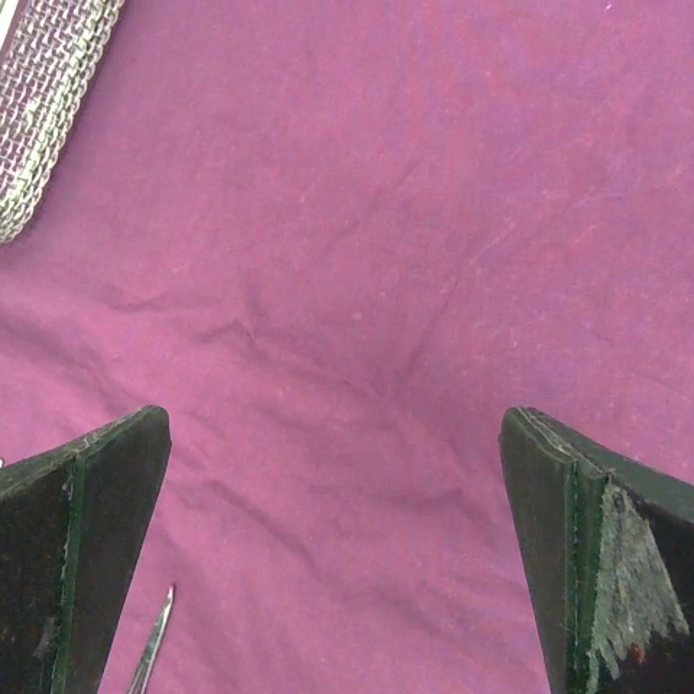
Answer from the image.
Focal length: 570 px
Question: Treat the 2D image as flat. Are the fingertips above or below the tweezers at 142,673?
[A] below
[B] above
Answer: B

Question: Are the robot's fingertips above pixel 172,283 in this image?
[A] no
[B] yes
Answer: A

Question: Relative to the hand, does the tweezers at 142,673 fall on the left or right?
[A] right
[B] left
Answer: B

